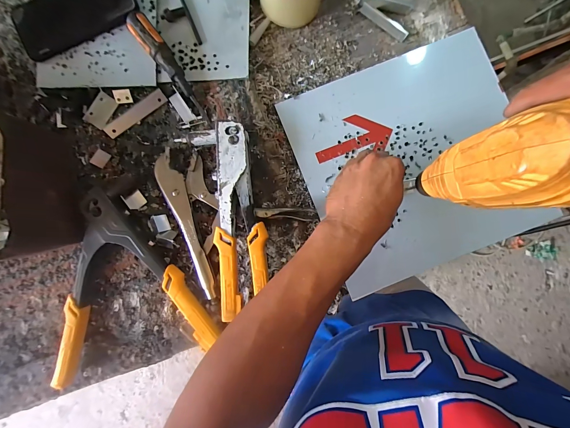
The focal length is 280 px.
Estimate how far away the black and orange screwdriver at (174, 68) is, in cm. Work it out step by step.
Edges: (127, 15), (211, 121)
Physical span across the view ≈ 18.0 cm
Span in the image = √((211 − 127)² + (121 − 15)²) = 135 px
Depth = focal length × physical span ÷ span in the image = 280 × 18.0 ÷ 135 = 37.3 cm
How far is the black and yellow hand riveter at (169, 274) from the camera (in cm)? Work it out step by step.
Edges: (100, 187), (56, 389)
Physical span across the view ≈ 25.9 cm
Span in the image = √((100 − 56)² + (389 − 187)²) = 207 px
Depth = focal length × physical span ÷ span in the image = 280 × 25.9 ÷ 207 = 35.0 cm
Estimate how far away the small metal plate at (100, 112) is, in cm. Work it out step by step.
Edges: (110, 96), (91, 124)
Physical span across the view ≈ 4.6 cm
Span in the image = √((110 − 91)² + (124 − 96)²) = 34 px
Depth = focal length × physical span ÷ span in the image = 280 × 4.6 ÷ 34 = 37.9 cm
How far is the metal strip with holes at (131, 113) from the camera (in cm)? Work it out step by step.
Edges: (106, 134), (163, 93)
Physical span across the view ≈ 9.6 cm
Span in the image = √((163 − 106)² + (134 − 93)²) = 70 px
Depth = focal length × physical span ÷ span in the image = 280 × 9.6 ÷ 70 = 38.4 cm
